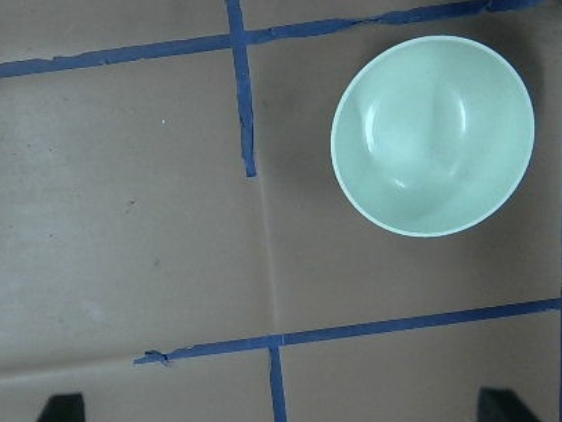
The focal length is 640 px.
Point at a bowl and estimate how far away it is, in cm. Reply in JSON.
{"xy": [435, 122], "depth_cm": 46.9}
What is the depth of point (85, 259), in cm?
48.9
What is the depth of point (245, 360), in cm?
51.4
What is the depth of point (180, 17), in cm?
44.8
